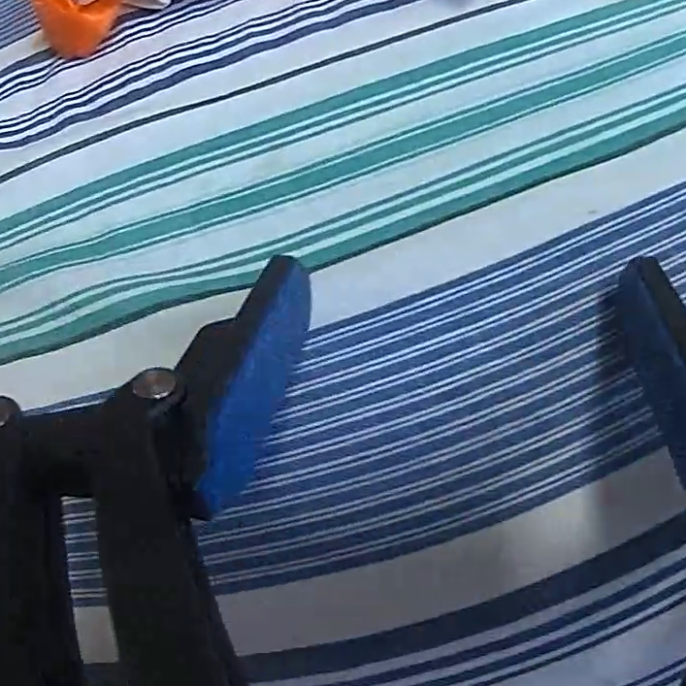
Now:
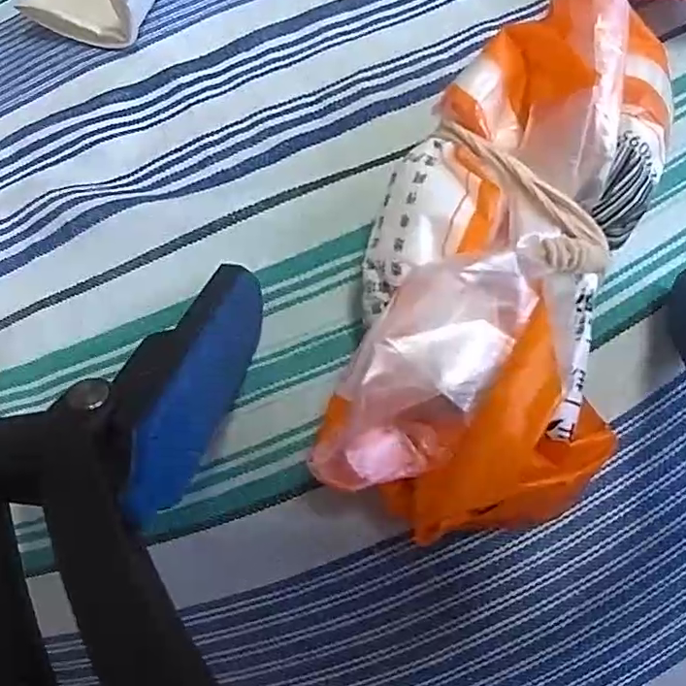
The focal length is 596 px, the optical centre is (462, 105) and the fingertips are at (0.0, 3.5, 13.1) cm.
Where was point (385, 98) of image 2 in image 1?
[264, 40]
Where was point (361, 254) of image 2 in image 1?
[206, 157]
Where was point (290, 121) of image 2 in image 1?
[191, 55]
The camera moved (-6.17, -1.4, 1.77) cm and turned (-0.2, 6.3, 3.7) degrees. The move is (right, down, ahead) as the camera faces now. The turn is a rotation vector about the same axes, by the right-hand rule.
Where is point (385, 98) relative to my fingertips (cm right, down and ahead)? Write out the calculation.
In image 1: (264, 40)
Lens distortion: small
Corrected for the turn = (264, 40) rotated by (0.2, -6.3, -3.7) degrees = (184, 51)
Shift in x = 184 - 385 = -201 px
Pixels from centre = 184 - 462 = -278 px
Depth = (focal length · move right - pixels from centre · move ahead) / shift = (596 · (-6.17) - (-278) · 1.77) / (-201) = (-3677.32 - (-492.06)) / (-201) = -3185.26 / (-201) = 15.8 cm
Right of the camera = (x - centre x) · depth / focal length = (385 - 462) · 15.8 / 596 = -2.0 cm
Down from the camera = (y - centre y) · depth / focal length = (98 - 105) · 15.8 / 596 = -0.2 cm
From the fingertips = (right, down, depth) - fingertips = (-2.0, -0.2, 15.8) - (0.0, 3.5, 13.1) = (-2.0, -3.7, 2.7) cm
Would closing now pinch that exact spot? no
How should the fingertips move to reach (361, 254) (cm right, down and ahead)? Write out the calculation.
In image 1: (206, 157)
Lens distortion: too large to triangulate
Depth by eye ≈ 12.4 cm
Right of the camera = (x - centre x) · depth / focal length = (361 - 462) · 12.4 / 596 = -2.1 cm
Down from the camera = (y - centre y) · depth / focal length = (254 - 105) · 12.4 / 596 = 3.1 cm
From the fingertips = (right, down, depth) - fingertips = (-2.1, 3.1, 12.4) - (0.0, 3.5, 13.1) = (-2.1, -0.4, -0.7) cm
Would closing now pinch that exact spot? maybe
